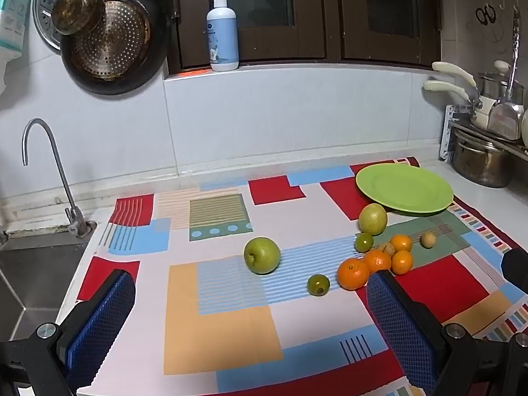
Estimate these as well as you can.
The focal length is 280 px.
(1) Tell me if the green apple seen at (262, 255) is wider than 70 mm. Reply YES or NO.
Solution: NO.
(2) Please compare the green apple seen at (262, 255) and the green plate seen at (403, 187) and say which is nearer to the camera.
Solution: The green apple.
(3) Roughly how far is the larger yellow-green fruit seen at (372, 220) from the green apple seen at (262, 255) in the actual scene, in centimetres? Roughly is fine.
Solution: About 19 cm.
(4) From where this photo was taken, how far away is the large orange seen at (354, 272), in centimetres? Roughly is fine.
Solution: About 32 cm.
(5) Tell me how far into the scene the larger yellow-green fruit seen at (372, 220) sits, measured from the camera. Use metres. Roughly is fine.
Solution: About 0.41 m.
